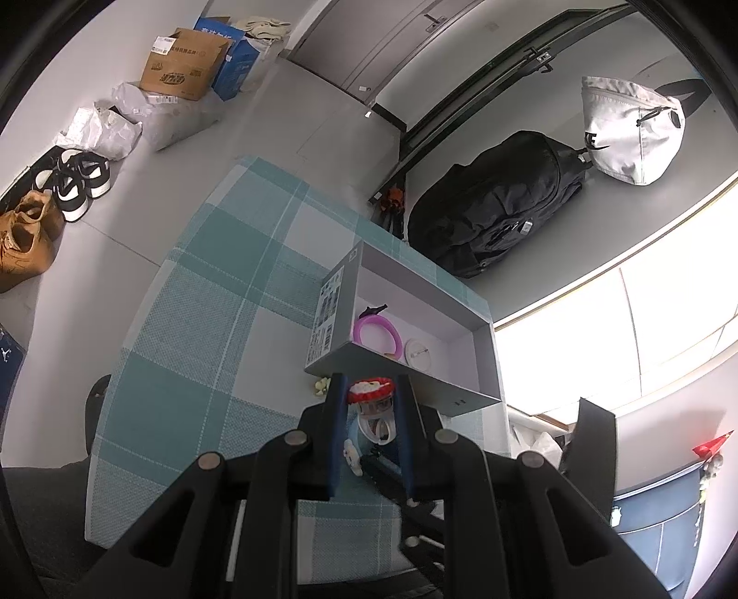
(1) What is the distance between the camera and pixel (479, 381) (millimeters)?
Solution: 283 millimeters.
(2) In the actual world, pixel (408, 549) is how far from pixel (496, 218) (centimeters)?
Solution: 56.6 centimeters.
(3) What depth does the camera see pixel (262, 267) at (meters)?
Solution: 0.226 meters.
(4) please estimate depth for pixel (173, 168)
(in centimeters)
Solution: 64.0 centimeters.
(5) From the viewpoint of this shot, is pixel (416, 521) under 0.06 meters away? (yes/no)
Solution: No.
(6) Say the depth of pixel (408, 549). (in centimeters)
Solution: 12.5 centimeters.
